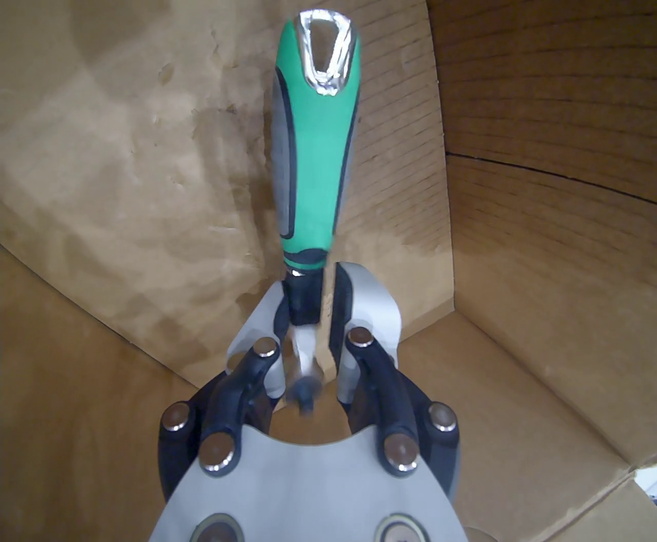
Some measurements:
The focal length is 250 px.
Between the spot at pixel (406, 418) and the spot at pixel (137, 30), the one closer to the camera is the spot at pixel (406, 418).
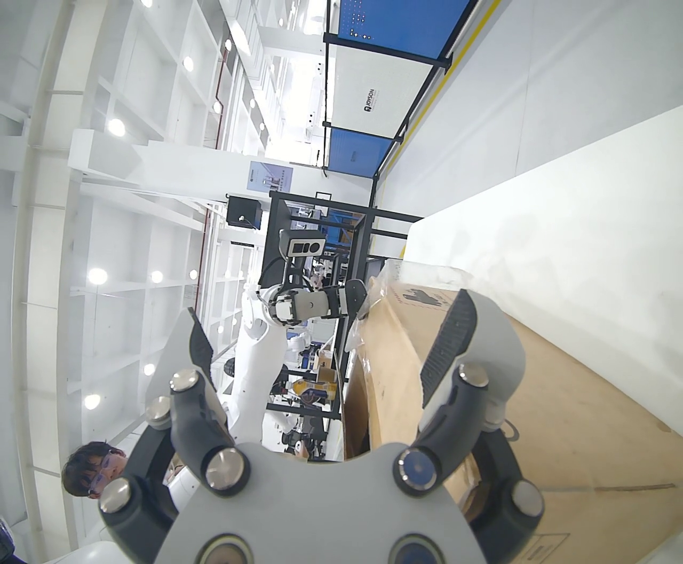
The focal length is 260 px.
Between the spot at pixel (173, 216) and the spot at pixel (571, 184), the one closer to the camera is the spot at pixel (571, 184).
